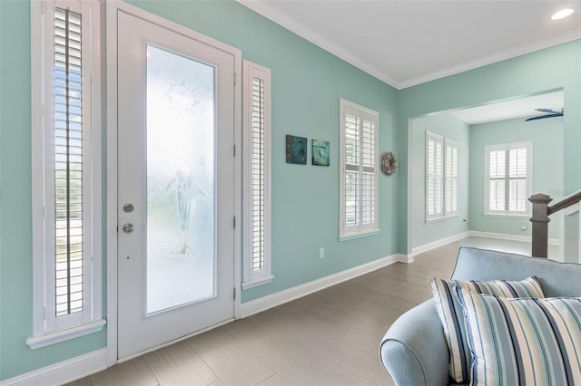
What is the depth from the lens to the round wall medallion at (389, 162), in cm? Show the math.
Opposite edges: (389, 151), (389, 176)
Real size across the view ≈ 38.7 cm
Size in the image = 176 - 151 = 25 px
Focal length ≈ 260 px
Depth = focal length × real size / size in the image = 260 × 38.7 / 25 = 402.5 cm
